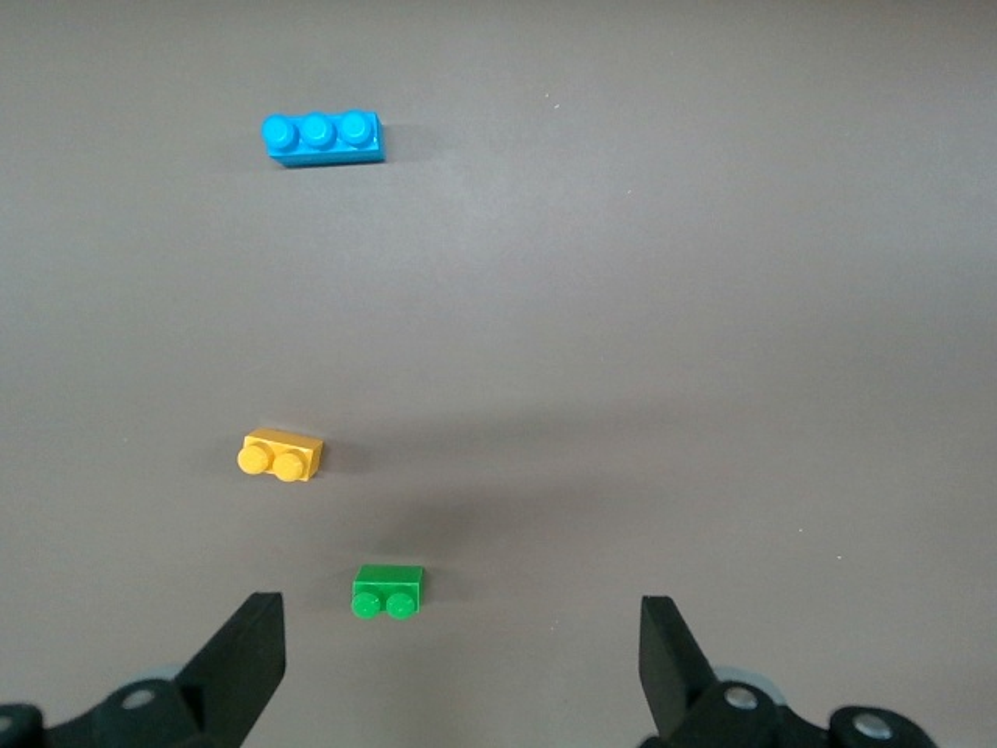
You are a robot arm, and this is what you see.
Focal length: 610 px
[INFO] the green two-stud brick at 387,591 left/right from fingers: left: 10.0 centimeters
[INFO] axial distance tip to the green two-stud brick at 387,591: 39.1 centimeters
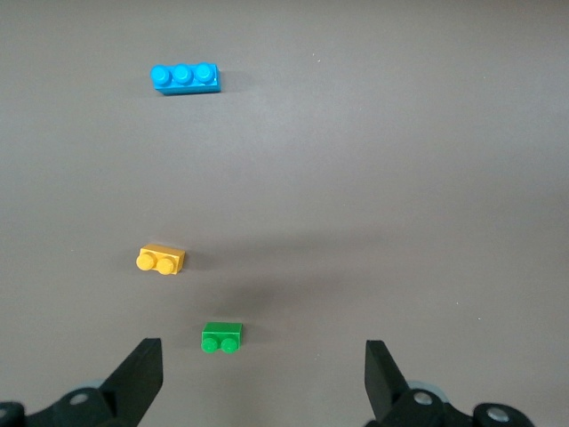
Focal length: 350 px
[INFO] the yellow block at 162,259 left/right from fingers: left: 18.6 centimeters
[INFO] axial distance tip to the yellow block at 162,259: 37.2 centimeters
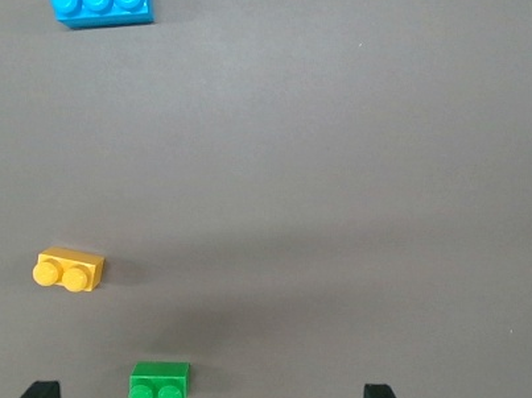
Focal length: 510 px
[INFO] the yellow block at 69,269 left/right from fingers: left: 17.9 centimeters
[INFO] axial distance tip to the yellow block at 69,269: 37.5 centimeters
